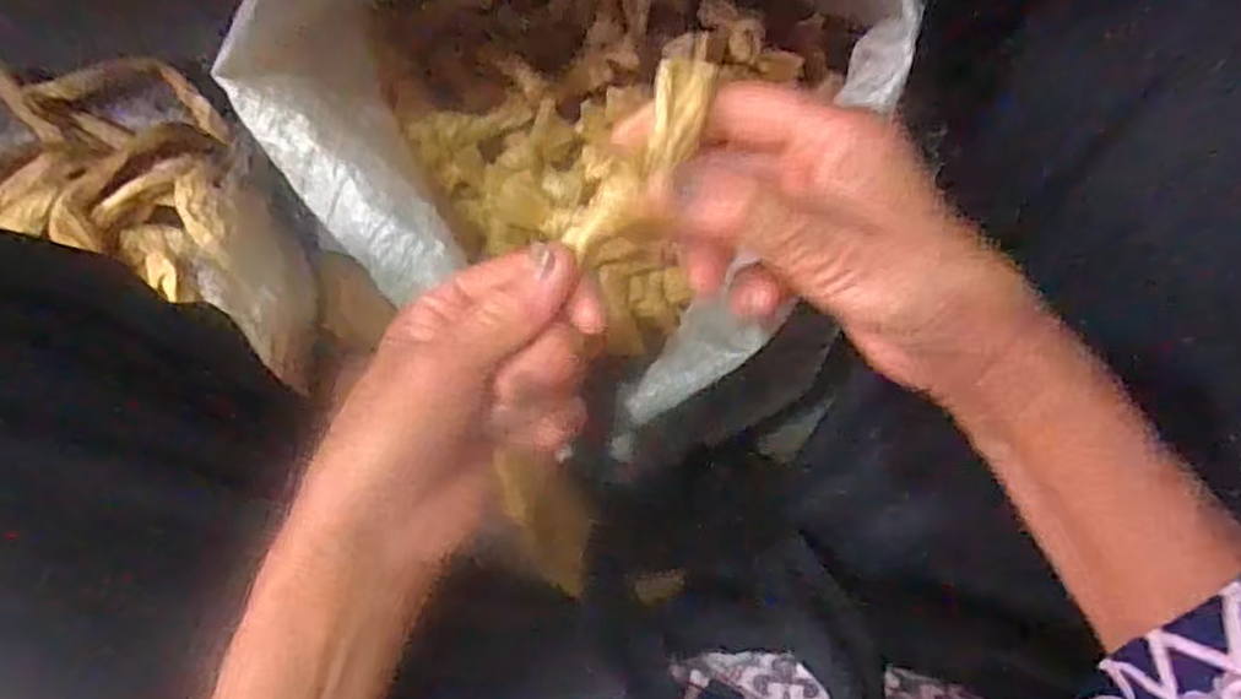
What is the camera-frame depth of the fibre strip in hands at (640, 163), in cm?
26.0
